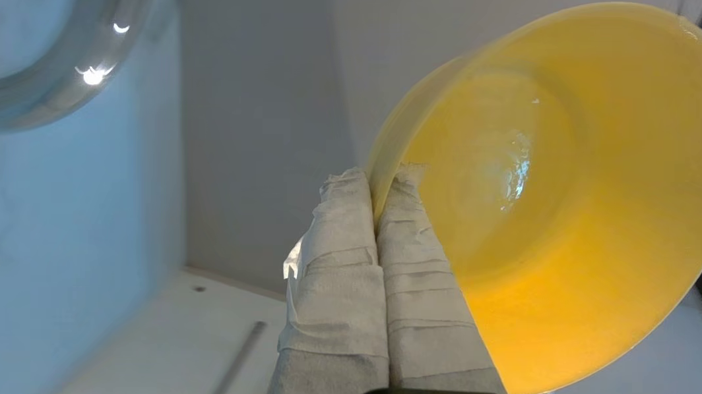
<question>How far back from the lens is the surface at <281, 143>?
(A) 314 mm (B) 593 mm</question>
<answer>B</answer>
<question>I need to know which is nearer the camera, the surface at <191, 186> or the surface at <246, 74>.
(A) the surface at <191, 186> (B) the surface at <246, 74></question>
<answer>B</answer>
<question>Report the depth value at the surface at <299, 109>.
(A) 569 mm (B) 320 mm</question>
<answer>A</answer>
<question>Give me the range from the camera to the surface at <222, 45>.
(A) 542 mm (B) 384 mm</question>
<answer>A</answer>
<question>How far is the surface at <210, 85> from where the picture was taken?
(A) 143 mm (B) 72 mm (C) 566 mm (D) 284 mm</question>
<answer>C</answer>
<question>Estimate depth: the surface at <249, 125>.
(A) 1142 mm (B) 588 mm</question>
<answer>B</answer>
